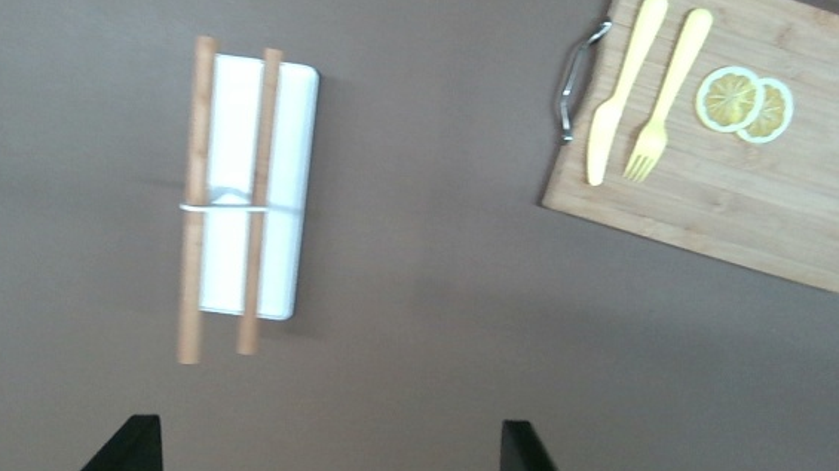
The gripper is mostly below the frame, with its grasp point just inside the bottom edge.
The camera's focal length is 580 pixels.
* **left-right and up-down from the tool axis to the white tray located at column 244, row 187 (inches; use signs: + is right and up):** -4, 3
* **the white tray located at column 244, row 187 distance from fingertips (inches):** 14
